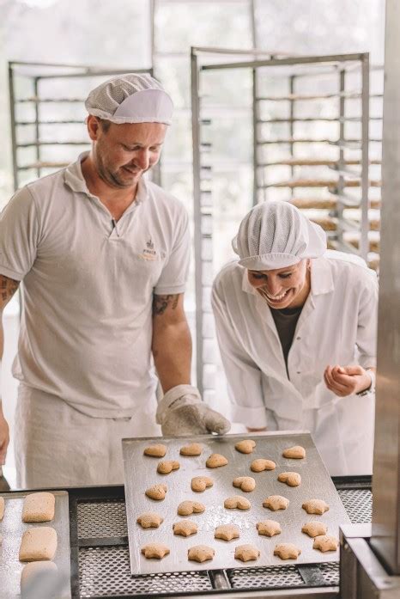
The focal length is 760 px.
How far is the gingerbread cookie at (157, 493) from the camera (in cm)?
174.6
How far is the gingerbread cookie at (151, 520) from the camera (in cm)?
163.8
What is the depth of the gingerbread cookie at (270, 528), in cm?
161.7
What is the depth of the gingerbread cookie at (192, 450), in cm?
195.5
